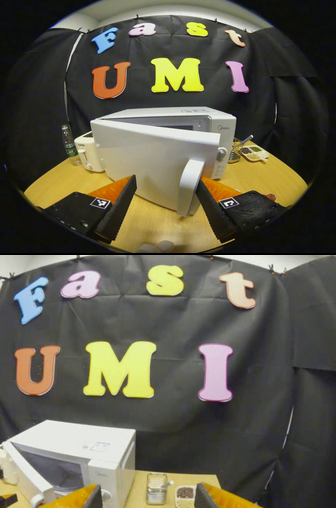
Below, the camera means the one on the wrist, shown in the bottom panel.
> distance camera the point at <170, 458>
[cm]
about 89.1 cm
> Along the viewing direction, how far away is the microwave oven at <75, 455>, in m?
about 0.434 m
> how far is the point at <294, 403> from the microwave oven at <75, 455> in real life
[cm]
about 103.5 cm
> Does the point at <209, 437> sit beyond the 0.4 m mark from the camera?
yes
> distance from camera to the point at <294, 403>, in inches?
about 32.8 in
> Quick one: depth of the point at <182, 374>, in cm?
about 90.3 cm
